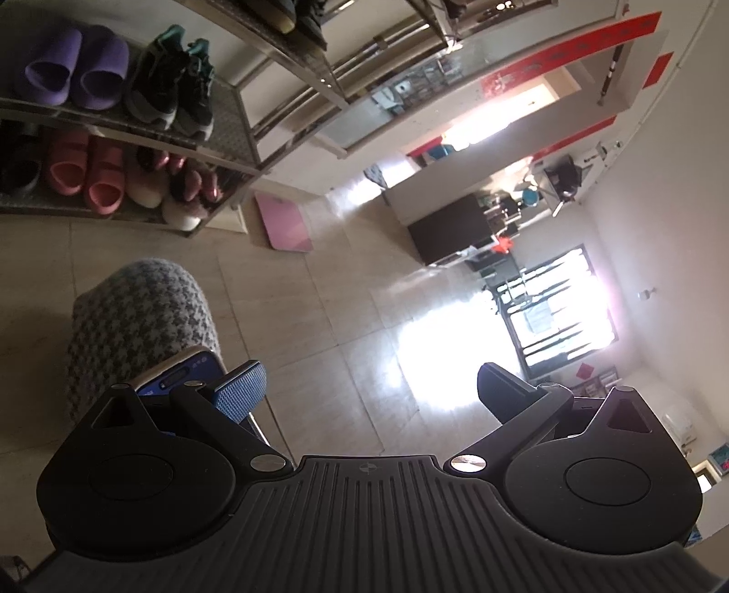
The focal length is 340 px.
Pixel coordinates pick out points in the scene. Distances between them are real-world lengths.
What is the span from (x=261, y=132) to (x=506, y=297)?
5106mm

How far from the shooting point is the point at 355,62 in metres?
0.696

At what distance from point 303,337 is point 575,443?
44.68 inches

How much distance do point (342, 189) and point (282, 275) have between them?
1015 mm

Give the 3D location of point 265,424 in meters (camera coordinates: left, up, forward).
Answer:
(0.288, -0.369, 0.838)

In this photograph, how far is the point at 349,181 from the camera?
2184 mm

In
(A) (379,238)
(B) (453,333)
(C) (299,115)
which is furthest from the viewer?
(B) (453,333)

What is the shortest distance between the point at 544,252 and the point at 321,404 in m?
4.998

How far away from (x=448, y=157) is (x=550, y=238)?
3.252 meters

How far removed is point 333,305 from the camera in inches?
55.31

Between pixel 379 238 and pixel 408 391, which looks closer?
pixel 408 391

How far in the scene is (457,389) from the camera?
2375 millimetres

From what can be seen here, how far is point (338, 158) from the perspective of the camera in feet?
4.409

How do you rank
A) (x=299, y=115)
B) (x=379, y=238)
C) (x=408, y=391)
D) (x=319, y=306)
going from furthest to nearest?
(x=379, y=238)
(x=408, y=391)
(x=319, y=306)
(x=299, y=115)

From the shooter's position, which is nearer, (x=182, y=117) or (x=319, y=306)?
(x=182, y=117)

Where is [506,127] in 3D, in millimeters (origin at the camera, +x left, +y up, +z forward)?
(-1094, 1308, 2357)

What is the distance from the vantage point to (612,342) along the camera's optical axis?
4683 millimetres

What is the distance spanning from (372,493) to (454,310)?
3.255m

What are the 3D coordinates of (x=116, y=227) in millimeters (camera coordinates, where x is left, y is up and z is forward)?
(624, 151, 646)

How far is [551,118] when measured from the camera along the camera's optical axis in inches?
87.30

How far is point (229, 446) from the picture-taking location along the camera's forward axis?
0.065m

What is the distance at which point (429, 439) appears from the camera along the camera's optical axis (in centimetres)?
163.6

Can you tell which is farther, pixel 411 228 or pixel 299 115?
pixel 411 228
